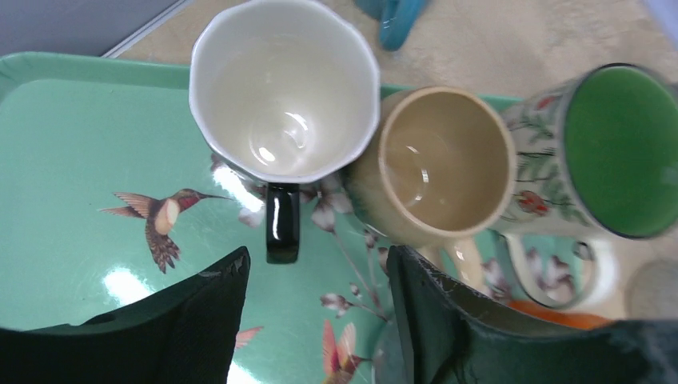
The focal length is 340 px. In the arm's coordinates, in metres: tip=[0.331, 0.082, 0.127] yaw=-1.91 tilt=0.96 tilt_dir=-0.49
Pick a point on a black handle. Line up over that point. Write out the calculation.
Black handle: at (281, 224)
Where the gripper would land: (300, 244)
Offset right in the picture ≈ -0.018 m
Offset up in the picture ≈ 0.013 m
Picture right, in the arm's axes = (cos(yaw), sin(yaw)) = (cos(-1.91), sin(-1.91)) = (-0.333, -0.943)
Picture up, in the arm's axes = (-sin(yaw), cos(yaw)) = (0.943, -0.333)
Move = offset right × picture right + offset up × picture up = -0.018 × (-0.333, -0.943) + 0.013 × (0.943, -0.333) = (0.018, 0.013) m
Goal = tip + move = (0.331, 0.082) + (0.018, 0.013) = (0.349, 0.095) m
Distance to move = √(0.018² + 0.013²) = 0.022 m
Lined up before moving (within 0.02 m)? 0.022 ≥ 0.02, so no
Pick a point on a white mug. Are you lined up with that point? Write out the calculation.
White mug: at (284, 88)
Where the gripper would land: (300, 244)
Offset right in the picture ≈ -0.019 m
Offset up in the picture ≈ 0.080 m
Picture right, in the arm's axes = (cos(yaw), sin(yaw)) = (cos(-1.91), sin(-1.91)) = (-0.333, -0.943)
Picture up, in the arm's axes = (-sin(yaw), cos(yaw)) = (0.943, -0.333)
Move = offset right × picture right + offset up × picture up = -0.019 × (-0.333, -0.943) + 0.080 × (0.943, -0.333) = (0.082, -0.009) m
Goal = tip + move = (0.331, 0.082) + (0.082, -0.009) = (0.413, 0.073) m
Distance to move = √(0.082² + (-0.009)²) = 0.082 m
Lined up (within 0.02 m)? 0.082 ≥ 0.02, so no
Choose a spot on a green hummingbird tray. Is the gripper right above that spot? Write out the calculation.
Green hummingbird tray: at (72, 144)
Where the gripper would land: (300, 244)
Offset right in the picture ≈ -0.153 m
Offset up in the picture ≈ 0.066 m
Picture right, in the arm's axes = (cos(yaw), sin(yaw)) = (cos(-1.91), sin(-1.91)) = (-0.333, -0.943)
Picture up, in the arm's axes = (-sin(yaw), cos(yaw)) = (0.943, -0.333)
Move = offset right × picture right + offset up × picture up = -0.153 × (-0.333, -0.943) + 0.066 × (0.943, -0.333) = (0.113, 0.122) m
Goal = tip + move = (0.331, 0.082) + (0.113, 0.122) = (0.444, 0.204) m
Distance to move = √(0.113² + 0.122²) = 0.166 m
Lined up (within 0.02 m)? 0.166 ≥ 0.02, so no
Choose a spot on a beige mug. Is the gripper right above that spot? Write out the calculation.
Beige mug: at (444, 164)
Where the gripper would land: (300, 244)
Offset right in the picture ≈ 0.098 m
Offset up in the picture ≈ 0.059 m
Picture right, in the arm's axes = (cos(yaw), sin(yaw)) = (cos(-1.91), sin(-1.91)) = (-0.333, -0.943)
Picture up, in the arm's axes = (-sin(yaw), cos(yaw)) = (0.943, -0.333)
Move = offset right × picture right + offset up × picture up = 0.098 × (-0.333, -0.943) + 0.059 × (0.943, -0.333) = (0.023, -0.112) m
Goal = tip + move = (0.331, 0.082) + (0.023, -0.112) = (0.354, -0.030) m
Distance to move = √(0.023² + (-0.112)²) = 0.114 m
Lined up (within 0.02 m)? 0.114 ≥ 0.02, so no
